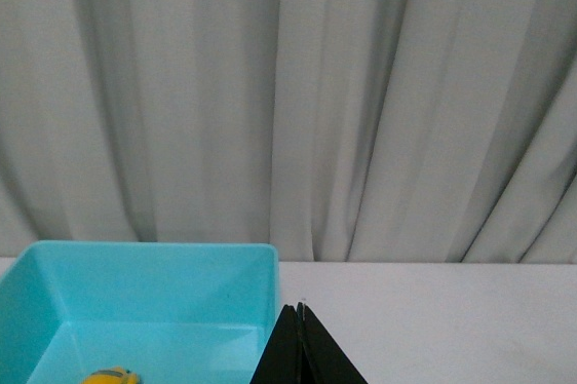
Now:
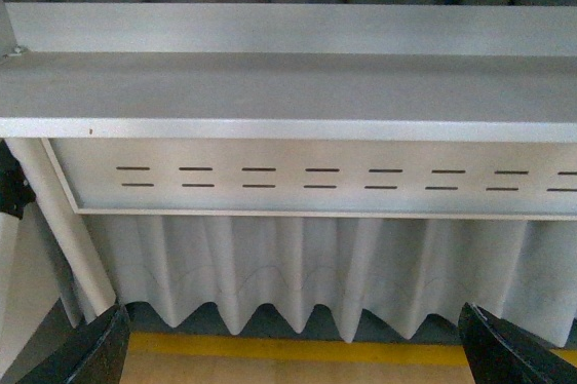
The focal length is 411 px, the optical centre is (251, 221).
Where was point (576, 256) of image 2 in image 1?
out of view
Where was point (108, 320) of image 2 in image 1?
on the gripper
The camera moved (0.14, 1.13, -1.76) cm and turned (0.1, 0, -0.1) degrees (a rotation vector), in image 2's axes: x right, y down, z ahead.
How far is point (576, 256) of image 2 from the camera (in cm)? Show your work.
In image 1: out of view, so can't triangulate
Estimated depth: about 68.4 cm
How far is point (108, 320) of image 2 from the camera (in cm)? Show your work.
In image 1: it moves with the camera, so can't triangulate
Estimated depth: about 9.0 cm
